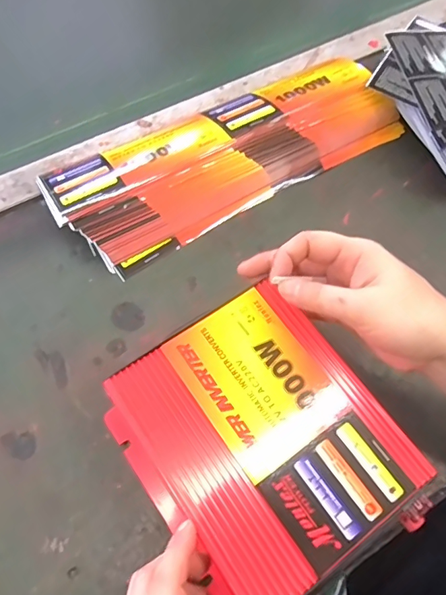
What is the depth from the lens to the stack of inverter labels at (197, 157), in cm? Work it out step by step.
Opposite edges: (60, 227), (386, 97)
True size across the line of sight ≈ 34.5 cm
Size in pixels = sqrt((386 - 60)^2 + (227 - 97)^2) = 351 px
Focal length ≈ 460 px
Distance = focal length * true size / size in pixels = 460 * 34.5 / 351 = 45.2 cm
